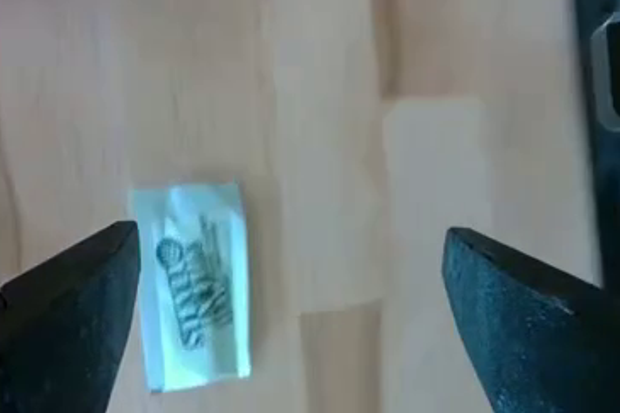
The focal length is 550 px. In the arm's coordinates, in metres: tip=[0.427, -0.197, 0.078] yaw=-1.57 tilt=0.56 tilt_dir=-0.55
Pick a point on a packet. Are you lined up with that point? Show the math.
Packet: at (191, 221)
Going straight down, the gripper lands at: (213, 244)
Gap right in the picture: about -0.008 m
Gap up in the picture: about 0.007 m
Picture right, in the arm's axes = (cos(yaw), sin(yaw)) = (cos(-1.57), sin(-1.57)) = (0.001, -1.000)
Picture up, in the arm's axes = (-sin(yaw), cos(yaw)) = (1.000, 0.001)
Move = gap right * picture right + gap up * picture up = -0.008 * (0.001, -1.000) + 0.007 * (1.000, 0.001) = (0.007, 0.008) m
New position = tip + move = (0.427, -0.197) + (0.007, 0.008) = (0.434, -0.189) m
Distance to move = sqrt(0.007^2 + 0.008^2) = 0.011 m
Lined up (within 0.02 m)? 0.011 < 0.02, so yes
